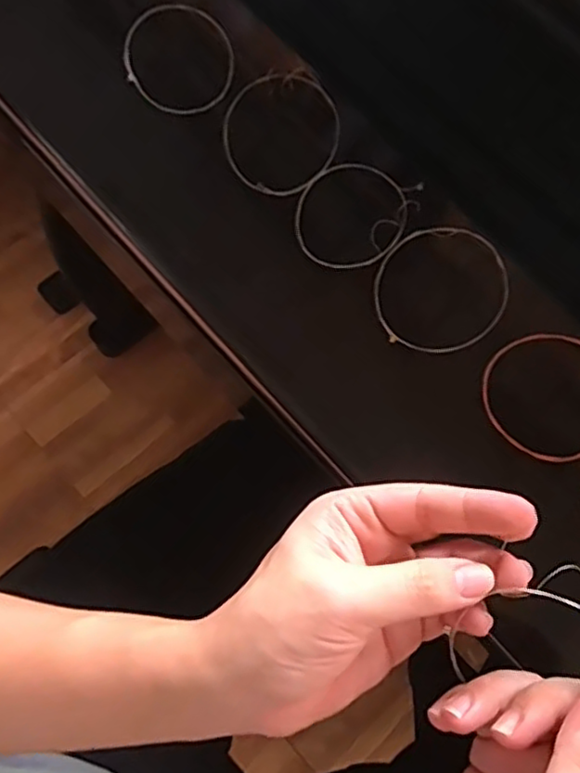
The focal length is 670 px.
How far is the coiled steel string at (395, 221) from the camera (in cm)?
38.4
